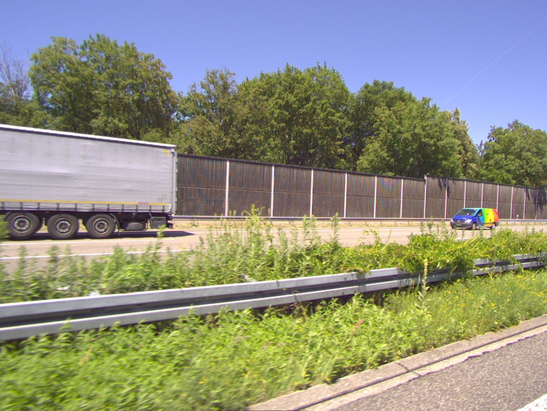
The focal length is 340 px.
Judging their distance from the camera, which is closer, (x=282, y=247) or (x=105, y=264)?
(x=105, y=264)

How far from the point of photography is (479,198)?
1742 inches

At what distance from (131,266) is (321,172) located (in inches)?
1087

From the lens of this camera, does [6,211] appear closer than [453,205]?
Yes

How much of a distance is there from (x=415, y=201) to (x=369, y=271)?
35667mm

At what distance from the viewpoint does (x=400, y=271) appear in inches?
199

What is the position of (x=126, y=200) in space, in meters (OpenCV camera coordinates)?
(-6.16, -0.19, 14.15)

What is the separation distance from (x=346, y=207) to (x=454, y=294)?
2746 cm

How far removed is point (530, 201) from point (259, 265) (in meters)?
62.6

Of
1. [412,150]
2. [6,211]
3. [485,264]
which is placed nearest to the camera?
[485,264]

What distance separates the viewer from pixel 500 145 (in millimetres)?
50401

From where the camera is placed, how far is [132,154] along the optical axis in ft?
46.8

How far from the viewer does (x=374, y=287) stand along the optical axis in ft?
15.9

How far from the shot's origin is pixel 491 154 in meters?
52.3

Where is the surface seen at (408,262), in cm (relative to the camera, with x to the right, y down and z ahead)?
(208, 83, 515)

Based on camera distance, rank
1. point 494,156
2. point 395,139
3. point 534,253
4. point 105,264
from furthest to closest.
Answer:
point 494,156 > point 395,139 > point 534,253 > point 105,264

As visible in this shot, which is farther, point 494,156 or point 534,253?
point 494,156

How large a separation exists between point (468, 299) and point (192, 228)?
54.9 ft

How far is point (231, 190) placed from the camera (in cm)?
2582

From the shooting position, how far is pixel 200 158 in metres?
15.8

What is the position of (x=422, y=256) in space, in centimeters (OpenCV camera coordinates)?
(230, 75, 517)

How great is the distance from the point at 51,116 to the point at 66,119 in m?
1.98

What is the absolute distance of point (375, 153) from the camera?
36666 mm
